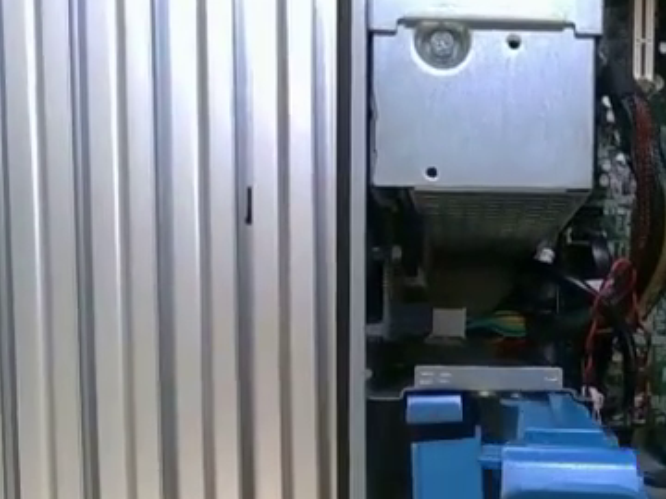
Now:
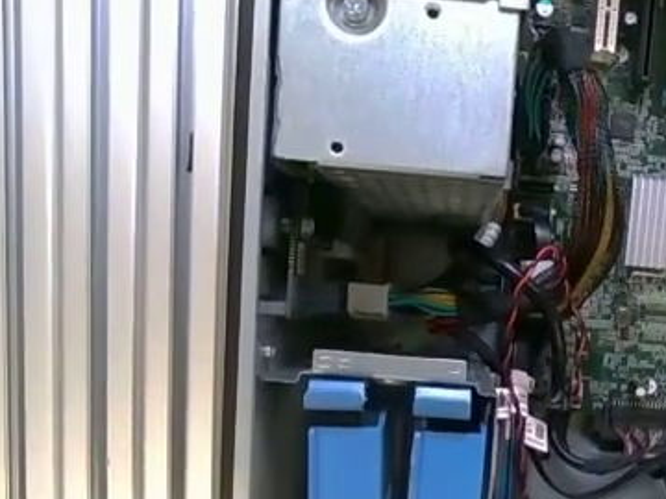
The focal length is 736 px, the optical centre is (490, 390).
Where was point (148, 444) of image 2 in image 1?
[221, 488]
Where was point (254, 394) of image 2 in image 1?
[364, 411]
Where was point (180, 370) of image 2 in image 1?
[248, 413]
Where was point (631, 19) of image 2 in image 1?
[665, 48]
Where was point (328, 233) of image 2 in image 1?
[409, 261]
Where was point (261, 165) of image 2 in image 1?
[364, 193]
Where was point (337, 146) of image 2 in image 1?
[432, 172]
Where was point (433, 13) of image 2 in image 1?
[514, 44]
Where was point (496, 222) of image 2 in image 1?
[550, 248]
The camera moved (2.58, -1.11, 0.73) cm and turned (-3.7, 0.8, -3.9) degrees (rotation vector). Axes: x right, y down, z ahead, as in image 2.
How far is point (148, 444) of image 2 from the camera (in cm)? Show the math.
Same point in image 1: (221, 488)
Lens distortion: small
With the camera's turn undone = (221, 488) rotated by (3.7, -0.8, 3.9) degrees = (206, 422)
Disparity in x = 206 − 148 = 58 px
Pixels from centre = 206 − 490 = -284 px
Depth = (focal length × move right − pixels from centre × move ahead) / disparity = (736 × 2.58 − (-284) × 0.73) / 58 = (1898.88 − (-207.32)) / 58 = 2106.2 / 58 = 36.3 cm
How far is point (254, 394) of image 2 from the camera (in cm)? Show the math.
Same point in image 1: (364, 411)
Lens distortion: small
With the camera's turn undone = (364, 411) rotated by (3.7, -0.8, 3.9) degrees = (354, 354)
Disparity in x = 354 − 254 = 100 px
Pixels from centre = 354 − 490 = -136 px
Depth = (focal length × move right − pixels from centre × move ahead) / disparity = (736 × 2.58 − (-136) × 0.73) / 100 = (1898.88 − (-99.28)) / 100 = 1998.16 / 100 = 20.0 cm
